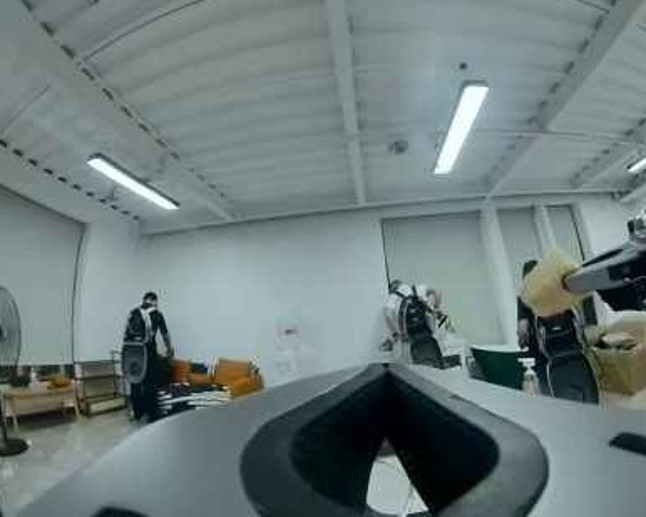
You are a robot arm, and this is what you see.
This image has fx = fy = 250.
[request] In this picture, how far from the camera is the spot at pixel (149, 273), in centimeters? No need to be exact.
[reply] Measured from the camera, the spot at pixel (149, 273) is 401 centimeters away.
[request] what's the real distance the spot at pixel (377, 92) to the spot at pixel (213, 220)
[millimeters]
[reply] Measured point to point, the spot at pixel (377, 92) and the spot at pixel (213, 220) are 3044 millimeters apart.
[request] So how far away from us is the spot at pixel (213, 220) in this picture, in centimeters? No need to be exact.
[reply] From where the picture was taken, the spot at pixel (213, 220) is about 385 centimeters away.
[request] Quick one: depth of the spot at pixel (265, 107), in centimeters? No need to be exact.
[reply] The distance between the lens and the spot at pixel (265, 107) is 194 centimeters.
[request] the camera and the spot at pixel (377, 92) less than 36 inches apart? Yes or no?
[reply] no
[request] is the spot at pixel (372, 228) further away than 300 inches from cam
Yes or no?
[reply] no
